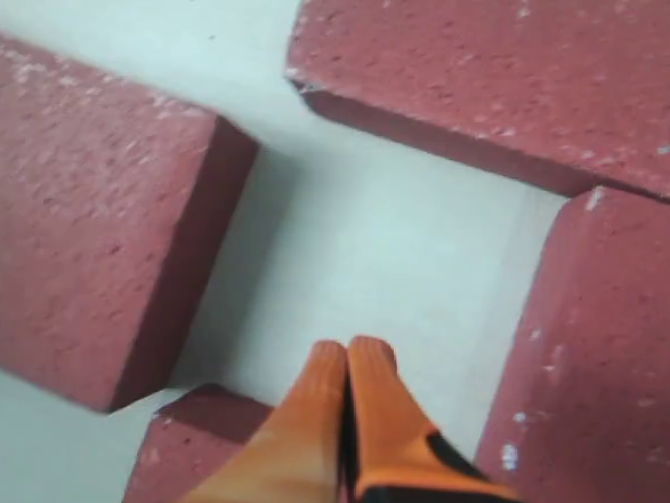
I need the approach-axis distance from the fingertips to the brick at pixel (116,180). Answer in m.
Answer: Approx. 0.097 m.
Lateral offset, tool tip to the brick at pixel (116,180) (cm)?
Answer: 8.3 cm left, more or less.
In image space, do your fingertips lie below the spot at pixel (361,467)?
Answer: No.
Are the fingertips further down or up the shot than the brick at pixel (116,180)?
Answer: The fingertips are further down in the shot.
